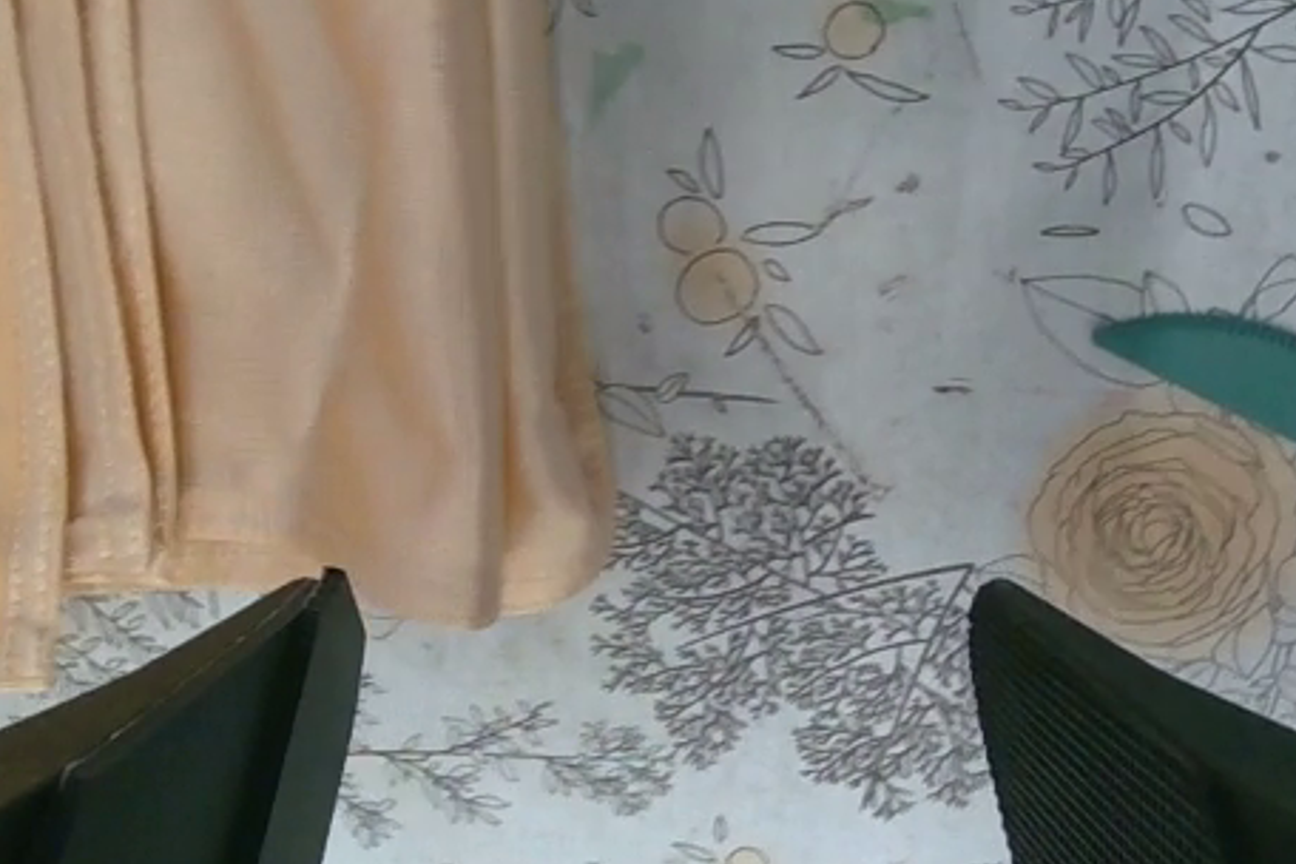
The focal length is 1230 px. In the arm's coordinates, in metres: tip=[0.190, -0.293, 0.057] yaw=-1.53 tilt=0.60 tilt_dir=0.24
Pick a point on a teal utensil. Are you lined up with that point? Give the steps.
Teal utensil: at (1249, 368)
Going straight down, the gripper lands at: (700, 470)
Gap right in the picture ~ 0.081 m
Gap up in the picture ~ 0.020 m
Picture right, in the arm's axes = (cos(yaw), sin(yaw)) = (cos(-1.53), sin(-1.53)) = (0.041, -0.999)
Picture up, in the arm's axes = (-sin(yaw), cos(yaw)) = (0.999, 0.041)
Move = gap right * picture right + gap up * picture up = 0.081 * (0.041, -0.999) + 0.020 * (0.999, 0.041) = (0.023, -0.080) m
Target = tip + move = (0.190, -0.293) + (0.023, -0.080) = (0.213, -0.373) m
Distance to move = sqrt(0.023**2 + (-0.080)**2) = 0.083 m
Lined up (within 0.02 m)? 0.083 >= 0.02, so no
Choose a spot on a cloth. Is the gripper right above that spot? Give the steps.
Cloth: at (86, 120)
Going straight down, the gripper lands at: (700, 470)
Gap right in the picture ~ -0.096 m
Gap up in the picture ~ 0.054 m
Picture right, in the arm's axes = (cos(yaw), sin(yaw)) = (cos(-1.53), sin(-1.53)) = (0.041, -0.999)
Picture up, in the arm's axes = (-sin(yaw), cos(yaw)) = (0.999, 0.041)
Move = gap right * picture right + gap up * picture up = -0.096 * (0.041, -0.999) + 0.054 * (0.999, 0.041) = (0.050, 0.098) m
Target = tip + move = (0.190, -0.293) + (0.050, 0.098) = (0.240, -0.195) m
Distance to move = sqrt(0.050**2 + 0.098**2) = 0.110 m
Lined up (within 0.02 m)? 0.110 >= 0.02, so no
